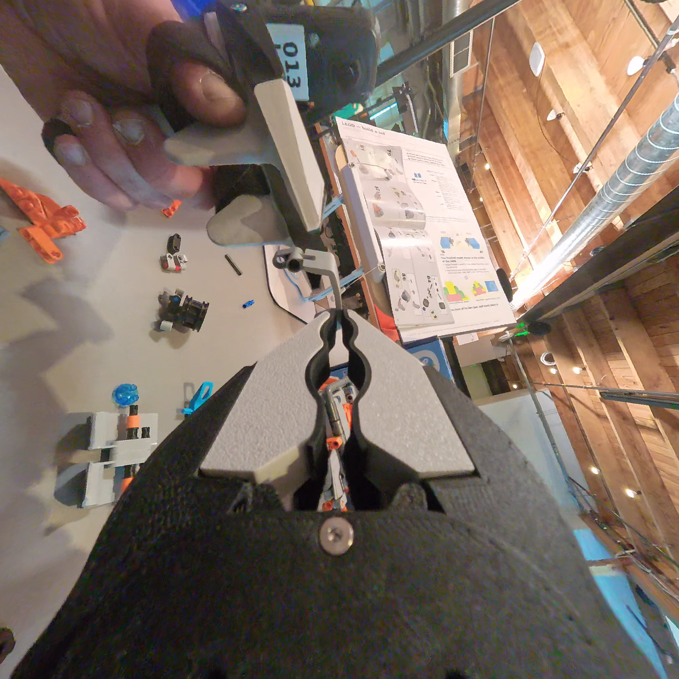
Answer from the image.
The offset in depth of the spot at pixel x=614, y=561 relative to the spot at pixel x=349, y=326 is 481.8cm.
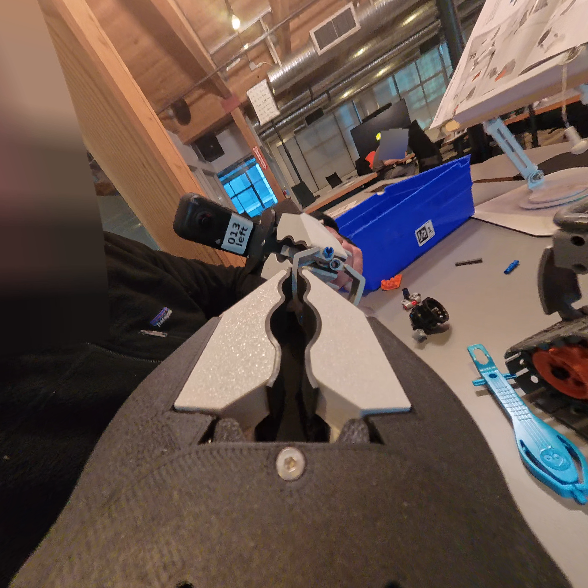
The offset in depth of the spot at pixel x=405, y=8 relative to the spot at pixel x=378, y=413 is 372.6cm.
